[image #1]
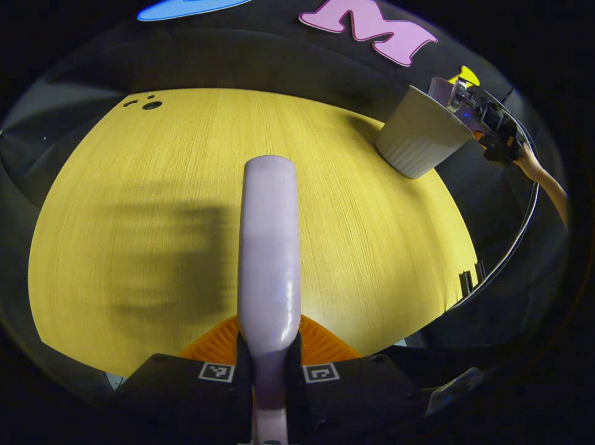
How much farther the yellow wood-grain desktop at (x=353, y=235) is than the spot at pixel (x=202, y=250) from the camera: 9.0 cm.
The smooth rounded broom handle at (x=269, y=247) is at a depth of 11.4 cm.
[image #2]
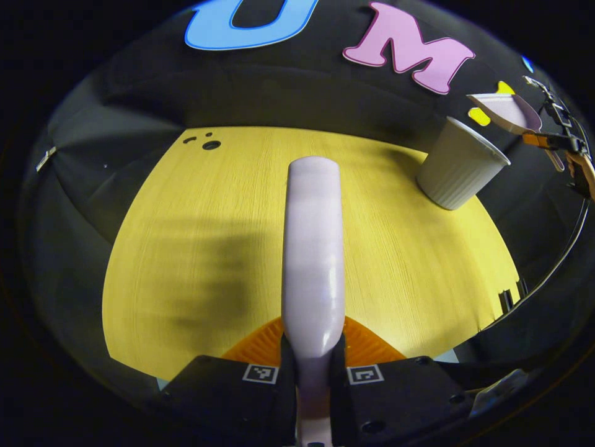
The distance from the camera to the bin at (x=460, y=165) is 33.0 cm.
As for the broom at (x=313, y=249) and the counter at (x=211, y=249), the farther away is the counter.
